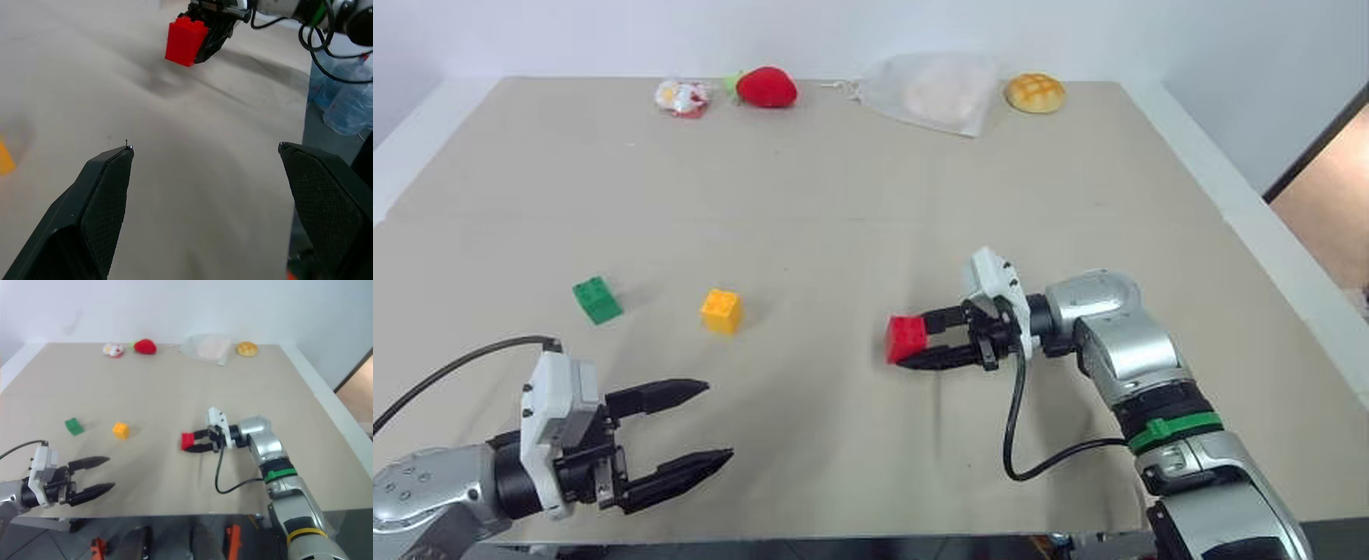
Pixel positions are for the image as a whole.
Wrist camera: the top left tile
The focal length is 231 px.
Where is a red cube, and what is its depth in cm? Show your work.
Position in the image: (186, 41)
Edge pixels: (175, 62), (191, 20)
Size in pixels = √((191 - 175)² + (62 - 20)²) = 45 px
Real size ≈ 4.6 cm
Depth = focal length · real size / size in pixels = 231 · 4.6 / 45 = 23.6 cm
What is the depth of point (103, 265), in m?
0.066
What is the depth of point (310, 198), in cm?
7.7
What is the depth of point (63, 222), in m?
0.057
